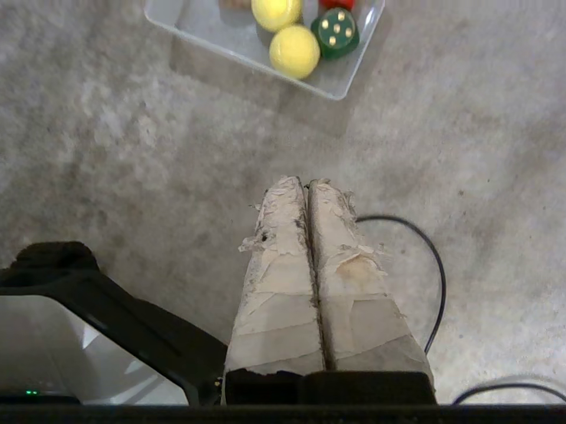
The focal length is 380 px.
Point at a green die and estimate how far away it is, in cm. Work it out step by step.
Position in the image: (334, 25)
Edges: (317, 40), (355, 25)
Size in pixels = √((355 - 317)² + (40 - 25)²) = 41 px
Actual size ≈ 5.0 cm
Distance = focal length · actual size / size in pixels = 380 · 5.0 / 41 = 46.3 cm
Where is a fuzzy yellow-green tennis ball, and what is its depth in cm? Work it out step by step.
Position in the image: (295, 49)
Edges: (281, 72), (309, 29)
Size in pixels = √((309 - 281)² + (72 - 29)²) = 51 px
Actual size ≈ 6.0 cm
Distance = focal length · actual size / size in pixels = 380 · 6.0 / 51 = 44.7 cm
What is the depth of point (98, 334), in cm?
32.8
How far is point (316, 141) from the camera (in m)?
0.532
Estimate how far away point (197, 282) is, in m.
0.569
